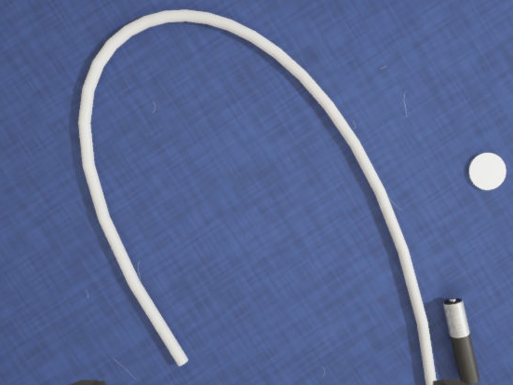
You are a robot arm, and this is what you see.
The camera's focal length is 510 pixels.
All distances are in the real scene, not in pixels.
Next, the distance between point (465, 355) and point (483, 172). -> Approximately 9.7 cm
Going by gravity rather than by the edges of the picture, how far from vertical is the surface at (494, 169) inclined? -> Approximately 90 deg
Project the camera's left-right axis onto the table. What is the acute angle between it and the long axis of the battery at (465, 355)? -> Approximately 77 deg
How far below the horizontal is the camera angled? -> Approximately 86 deg
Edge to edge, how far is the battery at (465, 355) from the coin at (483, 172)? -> Approximately 6.0 cm
